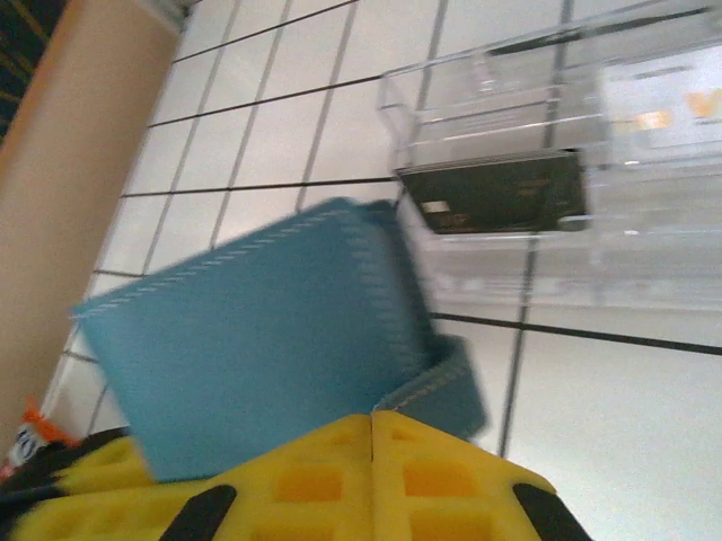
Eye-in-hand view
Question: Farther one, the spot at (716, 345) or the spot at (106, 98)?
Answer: spot at (106, 98)

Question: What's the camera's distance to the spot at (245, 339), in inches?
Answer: 3.8

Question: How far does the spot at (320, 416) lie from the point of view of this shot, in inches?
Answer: 4.0

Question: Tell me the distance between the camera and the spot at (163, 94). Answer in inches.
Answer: 23.0

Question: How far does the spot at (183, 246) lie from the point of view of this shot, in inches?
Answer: 17.9

